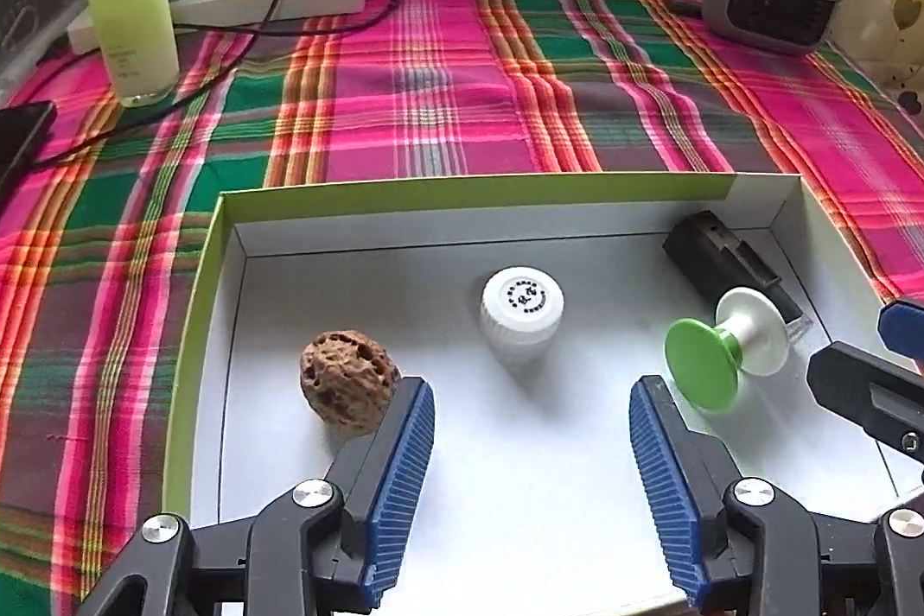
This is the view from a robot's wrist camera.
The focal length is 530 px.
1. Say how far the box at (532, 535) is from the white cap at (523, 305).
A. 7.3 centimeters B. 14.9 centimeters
A
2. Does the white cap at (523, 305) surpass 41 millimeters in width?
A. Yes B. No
B
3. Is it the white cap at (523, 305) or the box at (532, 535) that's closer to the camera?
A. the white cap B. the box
B
